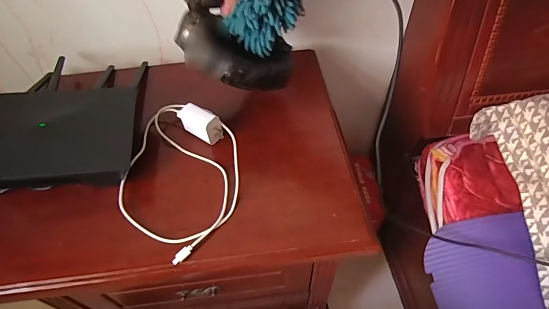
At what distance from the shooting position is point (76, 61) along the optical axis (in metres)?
0.665

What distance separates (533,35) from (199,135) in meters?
0.549

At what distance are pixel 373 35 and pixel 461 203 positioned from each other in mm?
358

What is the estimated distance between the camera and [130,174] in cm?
48.9

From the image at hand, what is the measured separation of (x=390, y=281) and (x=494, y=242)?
1.393 feet

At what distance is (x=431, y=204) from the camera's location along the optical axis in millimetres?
608

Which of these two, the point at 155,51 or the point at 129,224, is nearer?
the point at 129,224

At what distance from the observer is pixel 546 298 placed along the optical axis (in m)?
0.483

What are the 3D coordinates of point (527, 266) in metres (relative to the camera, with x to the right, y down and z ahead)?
(0.365, 0.161, 0.491)

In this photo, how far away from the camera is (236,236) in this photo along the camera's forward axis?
42.7cm

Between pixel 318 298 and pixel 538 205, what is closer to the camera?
pixel 538 205

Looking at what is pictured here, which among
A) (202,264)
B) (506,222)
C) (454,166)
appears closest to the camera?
(202,264)

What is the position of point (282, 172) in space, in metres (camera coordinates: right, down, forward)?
(0.012, 0.025, 0.479)

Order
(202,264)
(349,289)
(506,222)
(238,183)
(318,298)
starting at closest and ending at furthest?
(202,264), (238,183), (506,222), (318,298), (349,289)

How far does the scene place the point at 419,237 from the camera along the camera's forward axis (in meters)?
0.887

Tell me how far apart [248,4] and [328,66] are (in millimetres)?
384

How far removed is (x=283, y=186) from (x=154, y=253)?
7.24 inches

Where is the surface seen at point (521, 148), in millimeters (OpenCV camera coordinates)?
(396, -10, 545)

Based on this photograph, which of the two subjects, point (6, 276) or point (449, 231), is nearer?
point (6, 276)

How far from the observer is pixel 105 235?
0.434m

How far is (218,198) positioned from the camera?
0.458m

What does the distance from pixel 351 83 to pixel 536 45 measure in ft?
1.130

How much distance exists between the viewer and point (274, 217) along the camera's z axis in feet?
1.449
